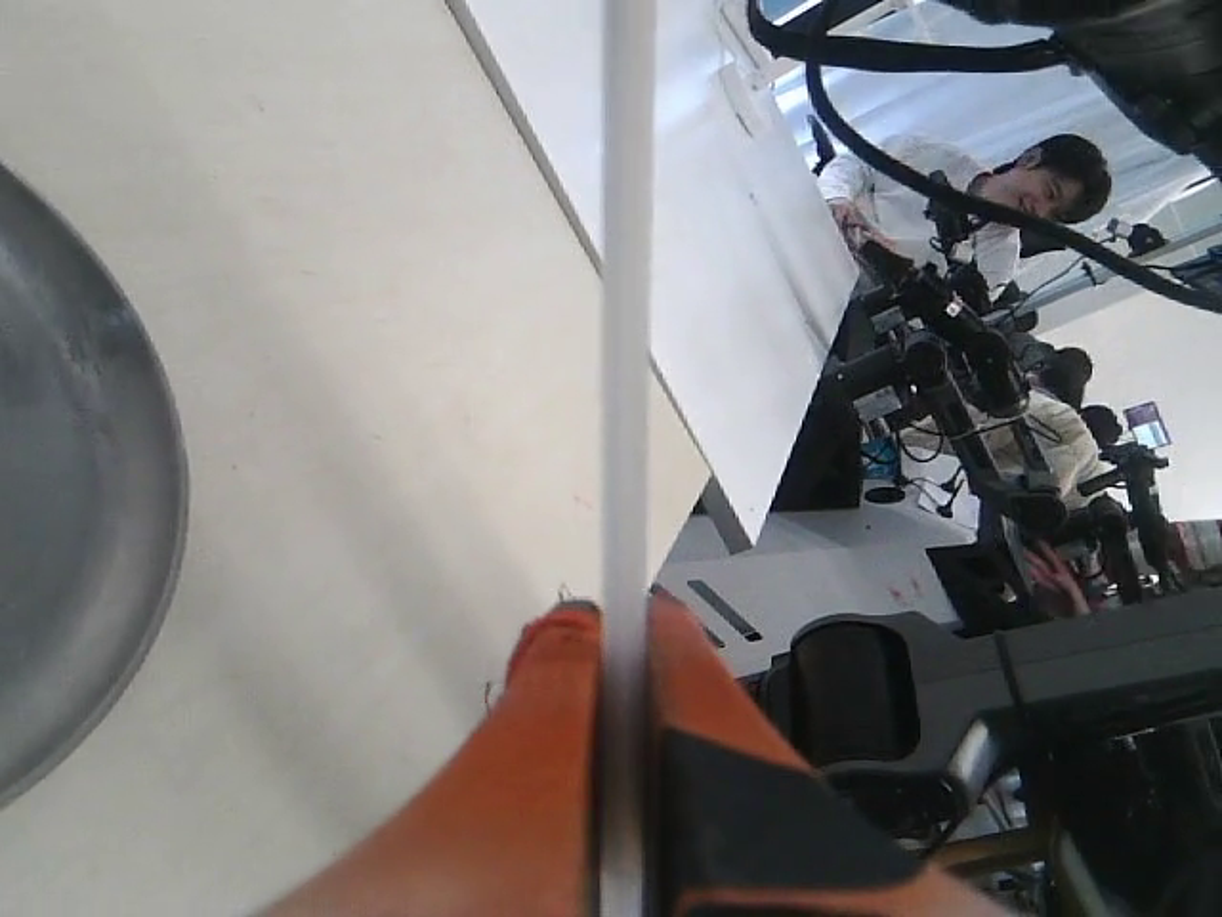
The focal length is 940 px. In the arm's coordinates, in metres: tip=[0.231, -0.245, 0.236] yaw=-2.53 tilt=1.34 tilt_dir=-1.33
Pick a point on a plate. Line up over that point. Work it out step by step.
Plate: at (77, 554)
Spot straight below the gripper: left of the picture
Offset right in the picture ≈ 0.027 m
Offset up in the picture ≈ 0.126 m
Picture right, in the arm's axes = (cos(yaw), sin(yaw)) = (cos(-2.53), sin(-2.53)) = (-0.819, -0.574)
Picture up, in the arm's axes = (-sin(yaw), cos(yaw)) = (0.574, -0.819)
Move = offset right × picture right + offset up × picture up = 0.027 × (-0.819, -0.574) + 0.126 × (0.574, -0.819) = (0.050, -0.119) m
New position = tip + move = (0.231, -0.245) + (0.050, -0.119) = (0.281, -0.364) m
Distance to move = √(0.050² + (-0.119)²) = 0.129 m
Lined up to begin with (within 0.02 m)? 0.129 ≥ 0.02, so no
